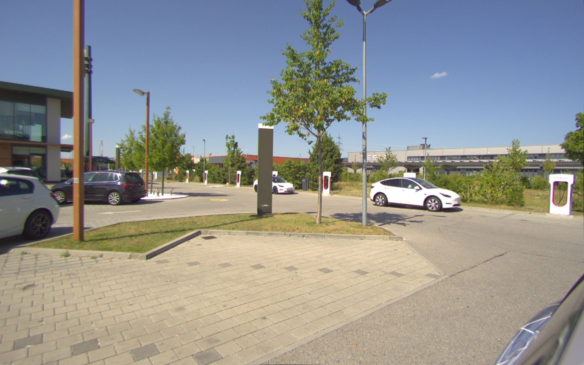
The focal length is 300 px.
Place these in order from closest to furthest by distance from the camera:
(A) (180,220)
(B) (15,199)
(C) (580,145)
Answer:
(B) (15,199) → (A) (180,220) → (C) (580,145)

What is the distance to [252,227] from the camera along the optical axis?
8074 mm

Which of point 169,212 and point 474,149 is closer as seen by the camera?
point 169,212

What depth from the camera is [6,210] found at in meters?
6.01

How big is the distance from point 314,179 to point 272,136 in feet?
57.8

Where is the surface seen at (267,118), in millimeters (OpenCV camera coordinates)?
(-577, -1657, 8540)

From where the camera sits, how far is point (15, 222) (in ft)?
20.4

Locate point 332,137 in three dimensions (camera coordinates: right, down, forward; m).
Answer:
(4.71, -4.17, 31.76)

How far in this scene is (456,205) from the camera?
14440mm

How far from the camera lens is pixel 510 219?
39.3ft

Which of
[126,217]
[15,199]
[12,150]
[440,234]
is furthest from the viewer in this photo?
[12,150]

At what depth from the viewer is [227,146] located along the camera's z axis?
36.8 meters

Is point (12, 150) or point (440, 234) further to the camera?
point (12, 150)

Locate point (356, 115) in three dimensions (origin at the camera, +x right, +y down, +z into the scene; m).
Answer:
(1.79, -1.61, 7.96)

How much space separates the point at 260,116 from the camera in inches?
333

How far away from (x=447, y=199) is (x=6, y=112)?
39.2 metres

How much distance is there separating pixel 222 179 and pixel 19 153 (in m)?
21.9

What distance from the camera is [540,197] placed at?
19571mm

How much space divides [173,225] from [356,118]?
5.62m

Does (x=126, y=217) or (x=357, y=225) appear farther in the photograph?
(x=126, y=217)

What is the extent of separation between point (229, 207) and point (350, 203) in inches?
302

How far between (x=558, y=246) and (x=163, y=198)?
54.8 ft

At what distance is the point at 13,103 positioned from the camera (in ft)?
98.3
